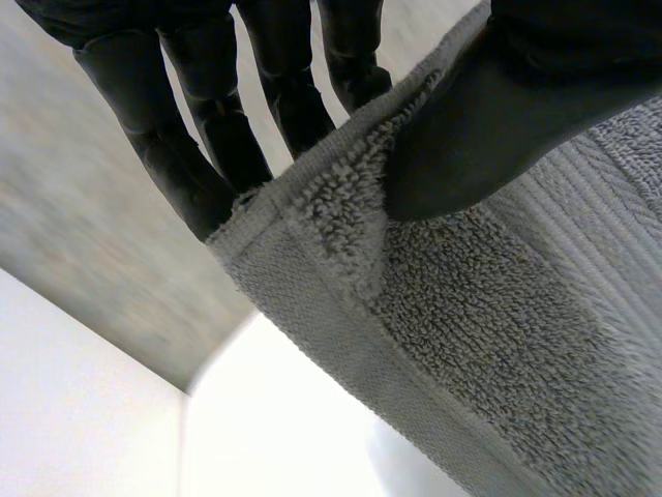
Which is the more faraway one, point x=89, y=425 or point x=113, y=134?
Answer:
point x=113, y=134
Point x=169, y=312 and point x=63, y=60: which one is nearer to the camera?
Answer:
point x=63, y=60
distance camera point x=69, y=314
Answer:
~58.9 centimetres
